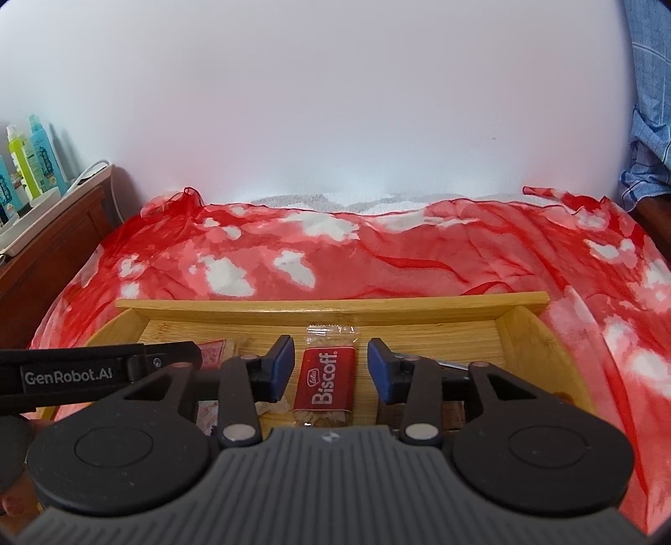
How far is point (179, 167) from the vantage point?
502mm

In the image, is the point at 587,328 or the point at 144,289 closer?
the point at 587,328

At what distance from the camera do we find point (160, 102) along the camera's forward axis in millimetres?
424

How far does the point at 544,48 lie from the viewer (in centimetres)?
27.3

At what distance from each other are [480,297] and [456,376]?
134 mm

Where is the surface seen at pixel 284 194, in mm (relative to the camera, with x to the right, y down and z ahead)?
(-78, -121, 506)

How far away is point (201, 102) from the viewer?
420 millimetres

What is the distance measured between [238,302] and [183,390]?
0.17 meters

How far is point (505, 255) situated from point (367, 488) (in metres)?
0.29

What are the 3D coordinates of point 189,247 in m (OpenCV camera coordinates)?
(-0.180, -0.024, 0.369)

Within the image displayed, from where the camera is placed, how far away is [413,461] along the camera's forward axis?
47 millimetres

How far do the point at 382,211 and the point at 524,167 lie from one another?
24.5 cm

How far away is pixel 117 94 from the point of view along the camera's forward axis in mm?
414

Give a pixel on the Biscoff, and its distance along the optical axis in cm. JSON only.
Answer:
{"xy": [324, 384], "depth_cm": 17.7}

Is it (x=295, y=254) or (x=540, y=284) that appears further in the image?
(x=295, y=254)

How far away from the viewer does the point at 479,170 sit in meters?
0.42

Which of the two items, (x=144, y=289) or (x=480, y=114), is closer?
(x=144, y=289)

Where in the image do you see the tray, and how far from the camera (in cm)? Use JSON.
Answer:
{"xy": [331, 308], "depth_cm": 21.6}

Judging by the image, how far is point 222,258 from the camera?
337 mm
